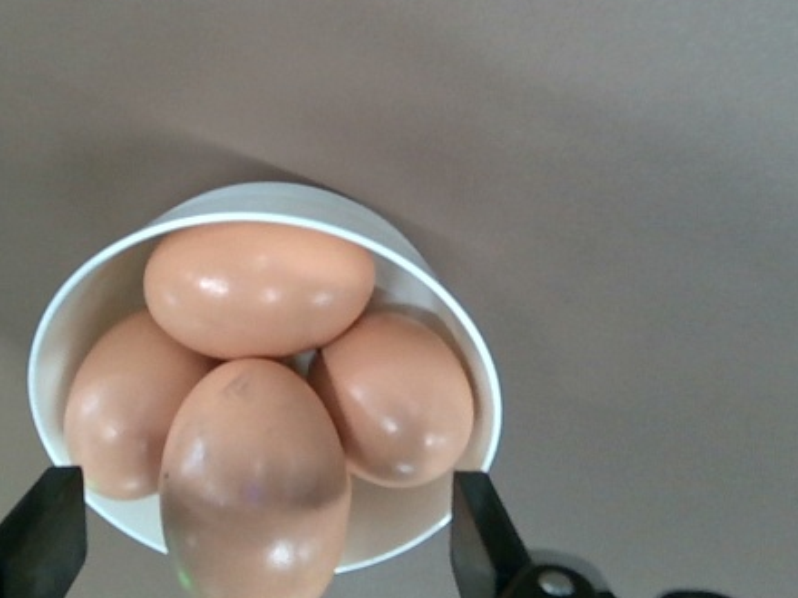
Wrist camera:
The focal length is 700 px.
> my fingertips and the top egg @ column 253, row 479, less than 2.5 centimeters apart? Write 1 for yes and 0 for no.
1
